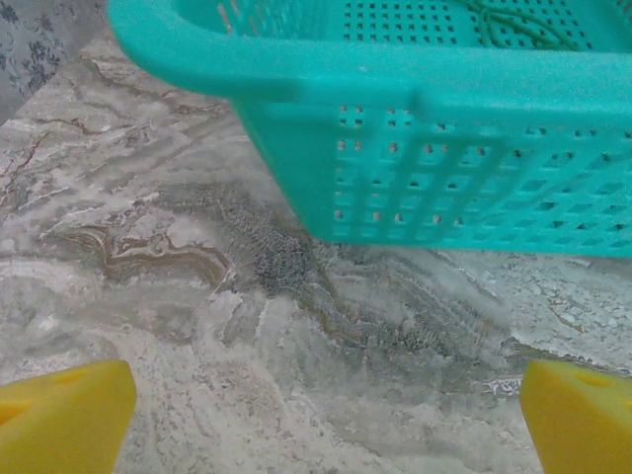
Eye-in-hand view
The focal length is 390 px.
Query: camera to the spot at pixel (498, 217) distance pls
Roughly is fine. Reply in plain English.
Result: About 0.13 meters.
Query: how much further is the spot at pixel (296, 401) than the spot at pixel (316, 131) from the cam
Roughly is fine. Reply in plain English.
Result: Something like 0.04 meters.
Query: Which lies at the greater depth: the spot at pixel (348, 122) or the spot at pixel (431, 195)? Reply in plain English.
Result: I'd go with the spot at pixel (431, 195).
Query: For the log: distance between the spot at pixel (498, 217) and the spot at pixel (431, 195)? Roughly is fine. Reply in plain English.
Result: 0.03 meters
